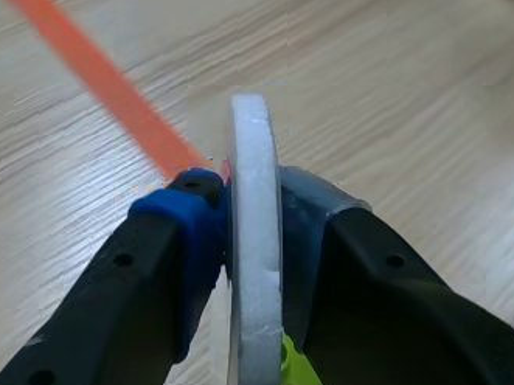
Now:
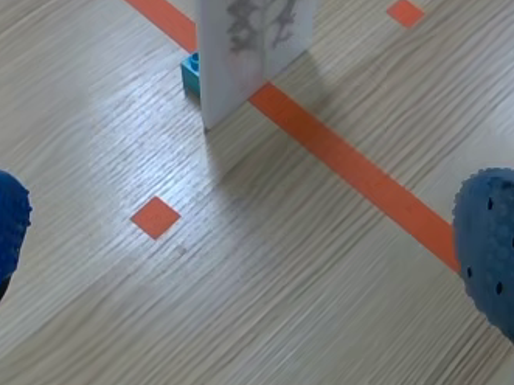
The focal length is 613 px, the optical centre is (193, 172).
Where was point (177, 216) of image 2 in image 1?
out of view
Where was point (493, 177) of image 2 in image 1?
on the gripper
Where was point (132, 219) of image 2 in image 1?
out of view
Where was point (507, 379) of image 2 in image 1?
out of view
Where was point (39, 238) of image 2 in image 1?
out of view
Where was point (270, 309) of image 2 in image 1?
out of view
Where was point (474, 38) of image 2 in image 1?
out of view
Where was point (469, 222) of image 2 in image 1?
on the gripper
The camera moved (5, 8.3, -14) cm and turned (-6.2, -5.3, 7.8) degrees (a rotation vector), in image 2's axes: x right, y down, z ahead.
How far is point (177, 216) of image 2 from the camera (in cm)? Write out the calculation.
In image 1: out of view, so can't triangulate
Depth ≈ 33.6 cm
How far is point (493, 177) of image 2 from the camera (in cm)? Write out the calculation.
In image 1: it moves with the camera, so can't triangulate
Depth ≈ 10.4 cm
